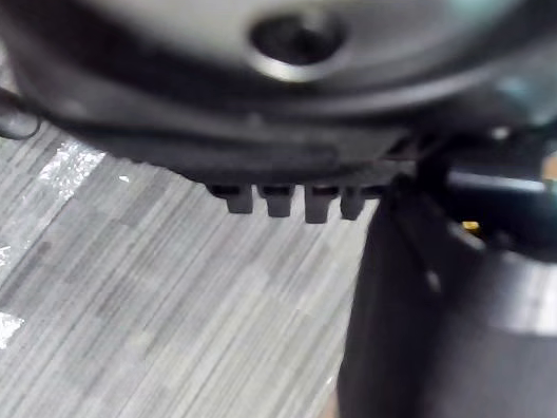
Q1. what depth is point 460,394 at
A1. about 4.5 cm

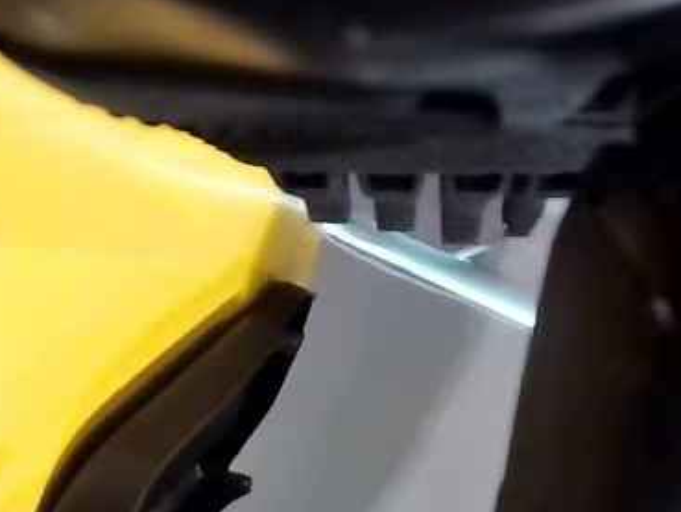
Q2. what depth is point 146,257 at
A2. about 25.2 cm

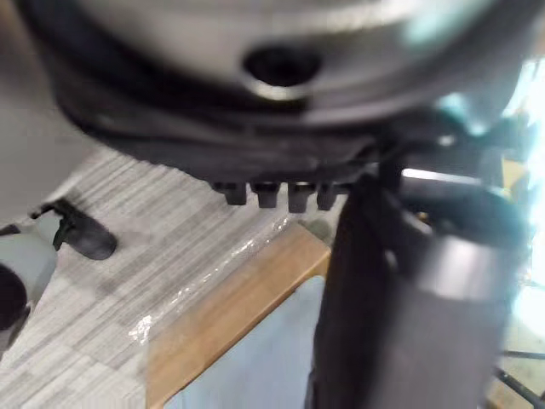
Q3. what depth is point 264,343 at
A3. about 51.4 cm

